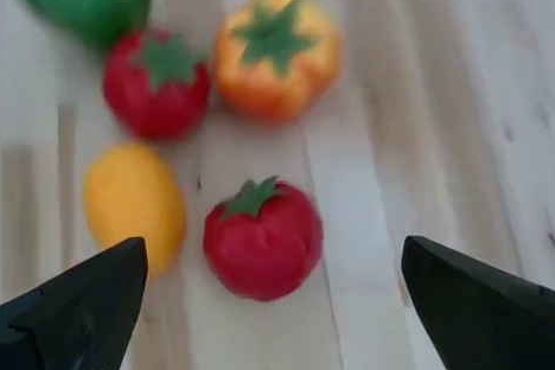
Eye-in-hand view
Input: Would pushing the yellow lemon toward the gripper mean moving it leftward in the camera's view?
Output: No
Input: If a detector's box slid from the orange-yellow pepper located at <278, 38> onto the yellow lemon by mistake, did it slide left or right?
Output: Left
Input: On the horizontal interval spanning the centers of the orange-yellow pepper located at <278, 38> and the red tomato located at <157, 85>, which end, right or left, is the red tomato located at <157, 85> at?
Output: Left
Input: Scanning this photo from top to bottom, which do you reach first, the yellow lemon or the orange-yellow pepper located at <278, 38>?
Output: The orange-yellow pepper
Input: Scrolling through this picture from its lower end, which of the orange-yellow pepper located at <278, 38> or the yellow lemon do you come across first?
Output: The yellow lemon
